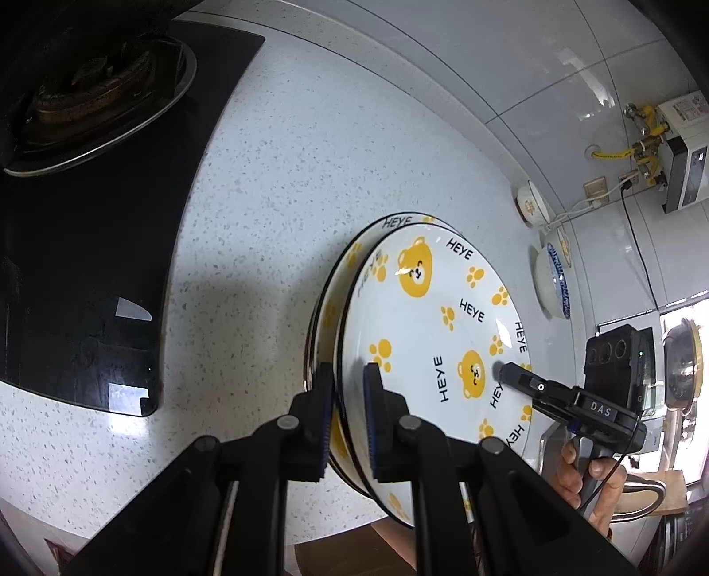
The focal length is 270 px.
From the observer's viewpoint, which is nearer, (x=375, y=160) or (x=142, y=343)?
(x=142, y=343)

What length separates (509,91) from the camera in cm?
32.8

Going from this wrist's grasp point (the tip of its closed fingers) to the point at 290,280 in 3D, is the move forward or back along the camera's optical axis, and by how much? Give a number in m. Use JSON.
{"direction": "forward", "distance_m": 0.043}

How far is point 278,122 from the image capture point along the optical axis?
7.79 inches

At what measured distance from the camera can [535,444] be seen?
34.1 cm

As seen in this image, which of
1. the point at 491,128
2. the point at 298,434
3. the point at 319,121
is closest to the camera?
the point at 298,434

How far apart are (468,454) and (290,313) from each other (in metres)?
0.130

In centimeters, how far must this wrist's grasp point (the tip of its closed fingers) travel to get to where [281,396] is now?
5.2

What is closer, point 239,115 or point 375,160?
point 239,115

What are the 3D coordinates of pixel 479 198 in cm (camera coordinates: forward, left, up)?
(39.0, -21.1, 16.3)

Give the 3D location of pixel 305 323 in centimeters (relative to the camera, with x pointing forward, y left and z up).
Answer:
(17.2, 2.9, -1.6)

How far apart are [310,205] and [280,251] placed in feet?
0.156

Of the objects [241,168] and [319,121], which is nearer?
[241,168]

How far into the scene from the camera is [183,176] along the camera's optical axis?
139 mm

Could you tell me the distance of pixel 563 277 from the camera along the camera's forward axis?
50.4cm

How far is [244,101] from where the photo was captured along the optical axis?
0.183 metres

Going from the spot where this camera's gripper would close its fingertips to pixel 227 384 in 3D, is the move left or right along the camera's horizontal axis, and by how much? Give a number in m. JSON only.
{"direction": "left", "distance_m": 0.068}

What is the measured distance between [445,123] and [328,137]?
1.070 ft

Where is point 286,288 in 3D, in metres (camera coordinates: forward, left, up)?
(0.170, 0.041, 0.006)

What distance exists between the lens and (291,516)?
0.130m

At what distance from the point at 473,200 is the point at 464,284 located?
0.701 feet

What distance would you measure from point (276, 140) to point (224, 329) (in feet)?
0.512

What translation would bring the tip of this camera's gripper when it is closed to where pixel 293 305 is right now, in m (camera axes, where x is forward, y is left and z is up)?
(0.040, 0.036, 0.030)

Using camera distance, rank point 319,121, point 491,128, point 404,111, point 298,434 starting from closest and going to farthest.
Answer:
1. point 298,434
2. point 319,121
3. point 404,111
4. point 491,128

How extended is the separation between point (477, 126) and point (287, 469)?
0.593 metres

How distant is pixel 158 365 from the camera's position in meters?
0.113

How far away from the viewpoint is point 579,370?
2.063 feet
